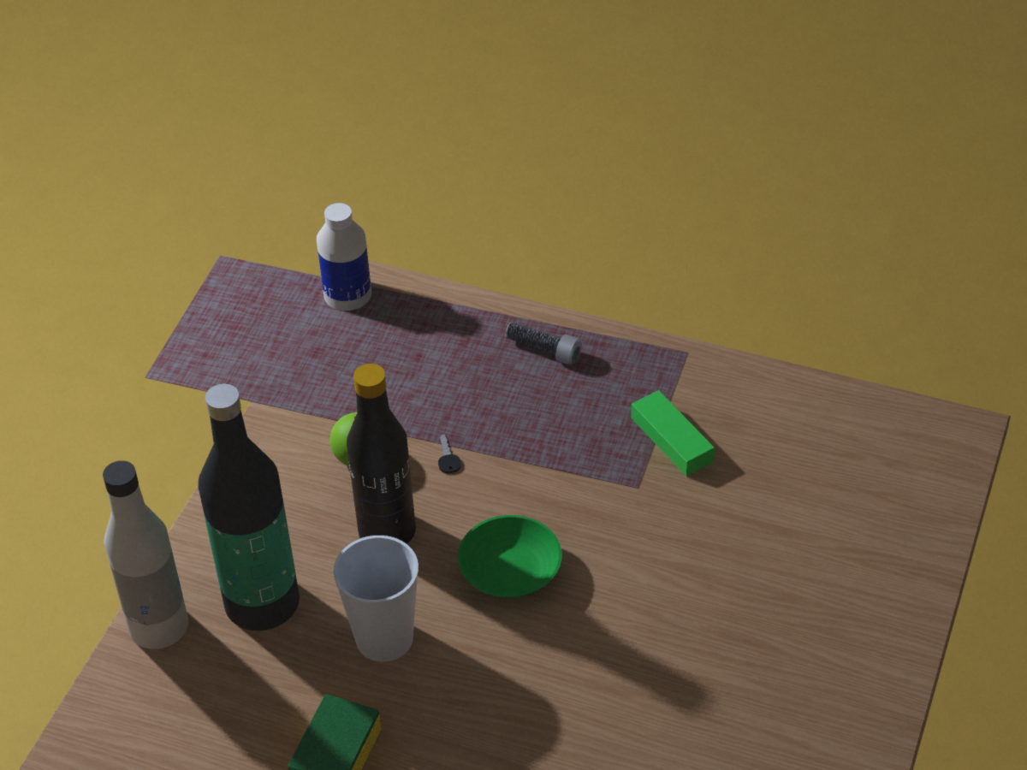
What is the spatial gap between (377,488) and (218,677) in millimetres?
241

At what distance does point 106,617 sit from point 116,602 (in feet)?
0.10

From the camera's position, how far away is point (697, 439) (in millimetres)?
2120

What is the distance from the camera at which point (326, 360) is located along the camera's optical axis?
2.25 metres

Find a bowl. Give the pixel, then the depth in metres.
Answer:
[509,556], 2.044 metres

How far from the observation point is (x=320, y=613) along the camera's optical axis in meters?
2.01

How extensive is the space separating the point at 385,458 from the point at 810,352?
172.5cm

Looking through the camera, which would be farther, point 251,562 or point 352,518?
point 352,518

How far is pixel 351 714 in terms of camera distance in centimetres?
188.2

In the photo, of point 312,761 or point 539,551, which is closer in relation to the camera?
point 312,761

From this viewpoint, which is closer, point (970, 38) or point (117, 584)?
point (117, 584)

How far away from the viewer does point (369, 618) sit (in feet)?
6.23

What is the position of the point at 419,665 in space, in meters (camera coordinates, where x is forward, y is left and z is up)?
(1.959, 0.092, -0.274)

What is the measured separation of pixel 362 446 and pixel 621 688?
1.127 feet

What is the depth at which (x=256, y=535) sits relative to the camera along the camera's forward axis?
1889mm

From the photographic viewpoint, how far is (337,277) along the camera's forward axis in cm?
226.5

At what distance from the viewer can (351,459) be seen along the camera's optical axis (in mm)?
1974

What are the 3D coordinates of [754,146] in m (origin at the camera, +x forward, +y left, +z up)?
(3.942, -0.474, 0.469)

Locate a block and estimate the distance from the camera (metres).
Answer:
[673,433], 2.127 metres
